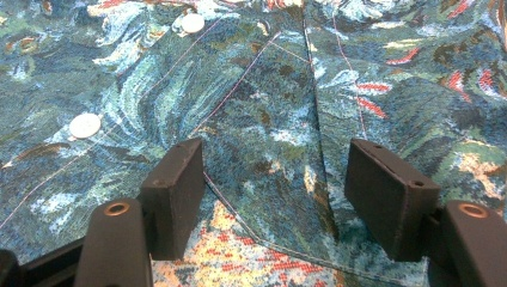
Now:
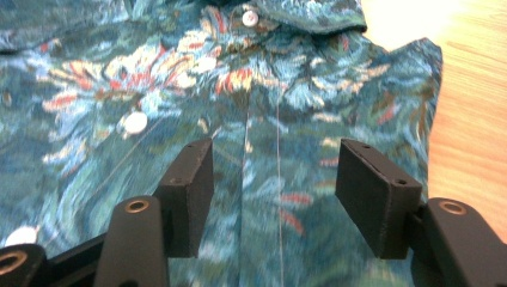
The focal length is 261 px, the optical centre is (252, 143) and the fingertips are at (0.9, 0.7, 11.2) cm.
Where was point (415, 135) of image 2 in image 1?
[495, 20]
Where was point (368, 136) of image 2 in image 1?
[439, 32]
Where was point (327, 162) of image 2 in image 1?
[394, 61]
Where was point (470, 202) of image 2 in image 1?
out of view
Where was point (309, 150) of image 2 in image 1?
[372, 53]
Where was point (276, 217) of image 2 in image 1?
[355, 102]
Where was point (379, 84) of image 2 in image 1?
out of view
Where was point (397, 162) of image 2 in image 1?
[477, 49]
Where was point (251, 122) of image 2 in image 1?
[310, 30]
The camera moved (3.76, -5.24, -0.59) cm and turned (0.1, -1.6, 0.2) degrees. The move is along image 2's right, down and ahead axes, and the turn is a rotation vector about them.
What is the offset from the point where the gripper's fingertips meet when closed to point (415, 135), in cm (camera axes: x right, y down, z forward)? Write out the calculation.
Same point in image 1: (495, 20)
Lens distortion: small
With the camera's turn undone = (495, 20) rotated by (-0.1, 1.6, -0.2) degrees = (508, 16)
Parallax in y = 16 - 135 = -119 px
Pixels from centre = 16 - 143 = -127 px
Depth = (focal length * move down - pixels from centre * move ahead) / parallax = (261 * (-5.24) - (-127) * (-0.59)) / (-119) = (-1367.64 - 74.93) / (-119) = -1442.57 / (-119) = 12.1 cm
Right of the camera = (x - centre x) * depth / focal length = (415 - 252) * 12.1 / 261 = 7.6 cm
Down from the camera = (y - centre y) * depth / focal length = (135 - 143) * 12.1 / 261 = -0.4 cm
From the fingertips = (right, down, depth) - fingertips = (7.6, -0.4, 12.1) - (0.9, 0.7, 11.2) = (6.7, -1.1, 0.9) cm
If I closed now, would that point be between the fingertips? no
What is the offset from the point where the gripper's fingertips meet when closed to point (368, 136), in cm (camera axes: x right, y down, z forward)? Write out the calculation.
Same point in image 1: (439, 32)
Lens distortion: small
With the camera's turn undone = (439, 32) rotated by (-0.1, 1.6, -0.2) degrees = (450, 30)
Parallax in y = 30 - 136 = -106 px
Pixels from centre = 30 - 143 = -113 px
Depth = (focal length * move down - pixels from centre * move ahead) / parallax = (261 * (-5.24) - (-113) * (-0.59)) / (-106) = (-1367.64 - 66.67) / (-106) = -1434.31 / (-106) = 13.5 cm
Right of the camera = (x - centre x) * depth / focal length = (368 - 252) * 13.5 / 261 = 6.0 cm
Down from the camera = (y - centre y) * depth / focal length = (136 - 143) * 13.5 / 261 = -0.4 cm
From the fingertips = (right, down, depth) - fingertips = (6.0, -0.4, 13.5) - (0.9, 0.7, 11.2) = (5.1, -1.1, 2.3) cm
If I closed now, would that point be between the fingertips? no
